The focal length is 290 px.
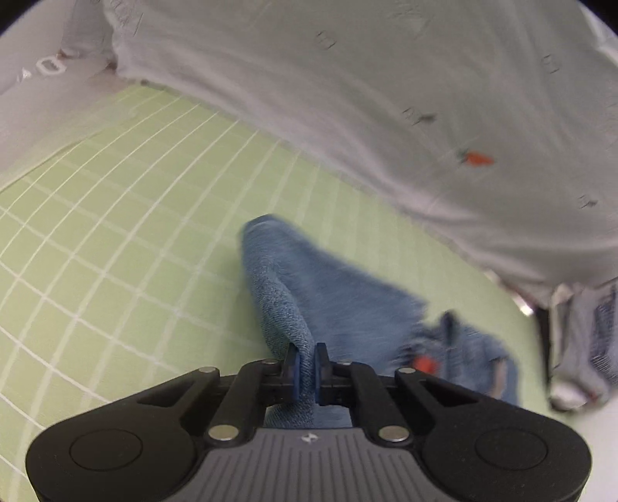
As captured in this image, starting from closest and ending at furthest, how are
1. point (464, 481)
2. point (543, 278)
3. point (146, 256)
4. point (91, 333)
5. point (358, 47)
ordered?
point (464, 481), point (91, 333), point (146, 256), point (358, 47), point (543, 278)

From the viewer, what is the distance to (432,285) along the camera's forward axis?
0.450m

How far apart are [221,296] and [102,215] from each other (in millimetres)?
157

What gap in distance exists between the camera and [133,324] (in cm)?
21.1

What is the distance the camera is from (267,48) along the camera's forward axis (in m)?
0.363

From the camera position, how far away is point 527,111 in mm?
312

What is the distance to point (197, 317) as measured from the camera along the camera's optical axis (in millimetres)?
245

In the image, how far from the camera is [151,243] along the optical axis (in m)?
0.253

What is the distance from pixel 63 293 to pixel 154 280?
0.092 m

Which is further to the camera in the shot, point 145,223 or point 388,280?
point 388,280

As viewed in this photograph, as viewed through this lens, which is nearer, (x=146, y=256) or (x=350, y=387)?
(x=350, y=387)

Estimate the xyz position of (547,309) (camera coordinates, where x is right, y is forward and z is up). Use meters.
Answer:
(0.713, 0.633, -0.089)

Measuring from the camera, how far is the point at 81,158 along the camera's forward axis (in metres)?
0.244

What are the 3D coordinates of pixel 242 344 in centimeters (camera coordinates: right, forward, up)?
(-6.1, 25.4, -6.0)

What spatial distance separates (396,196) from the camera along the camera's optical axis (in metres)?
0.511

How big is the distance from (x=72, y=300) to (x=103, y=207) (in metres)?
0.107

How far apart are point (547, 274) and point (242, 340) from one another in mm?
800

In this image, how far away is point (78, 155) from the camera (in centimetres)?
24.4

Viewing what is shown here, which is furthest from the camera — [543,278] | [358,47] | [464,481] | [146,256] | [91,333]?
[543,278]

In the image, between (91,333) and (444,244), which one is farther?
(444,244)

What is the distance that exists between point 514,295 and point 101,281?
0.884m

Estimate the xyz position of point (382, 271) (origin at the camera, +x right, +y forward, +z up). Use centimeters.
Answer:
(10.6, 40.2, 1.2)

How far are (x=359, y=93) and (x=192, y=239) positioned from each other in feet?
1.187
